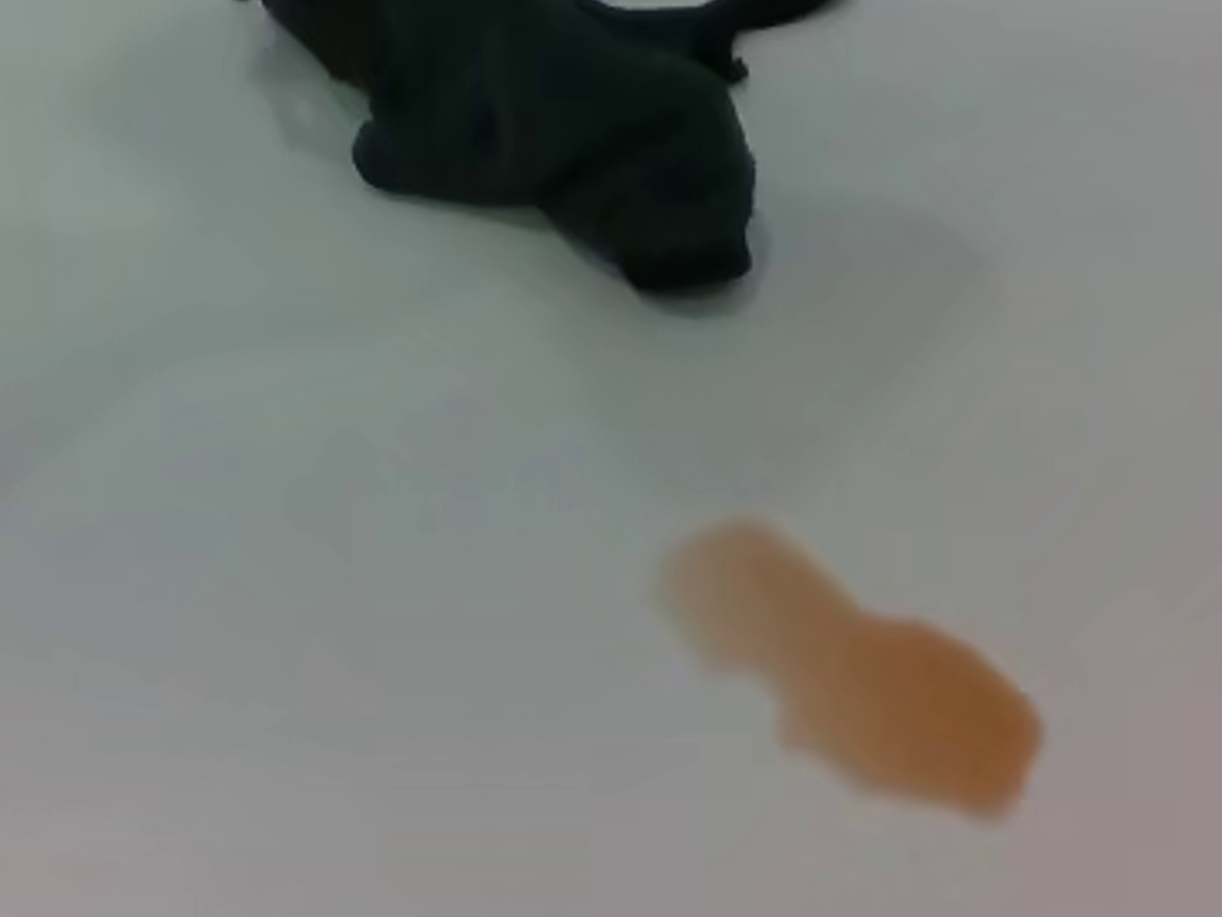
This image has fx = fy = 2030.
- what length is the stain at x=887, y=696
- 6.7 cm
